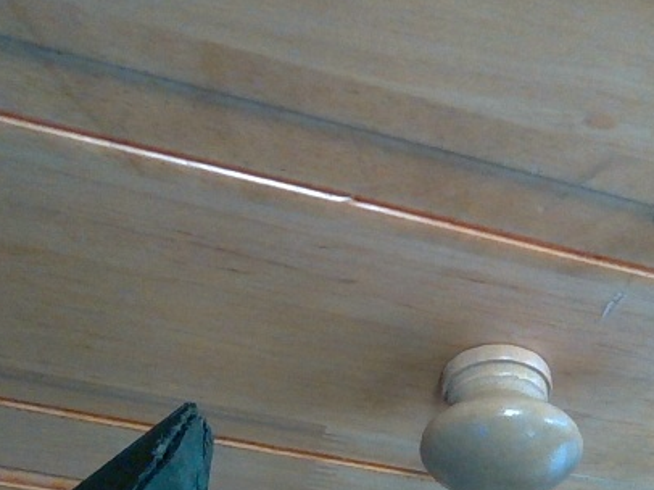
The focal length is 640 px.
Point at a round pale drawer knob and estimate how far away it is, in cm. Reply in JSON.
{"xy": [501, 445], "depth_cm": 9.5}
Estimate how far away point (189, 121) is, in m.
0.08
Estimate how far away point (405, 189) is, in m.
0.08
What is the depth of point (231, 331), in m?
0.11
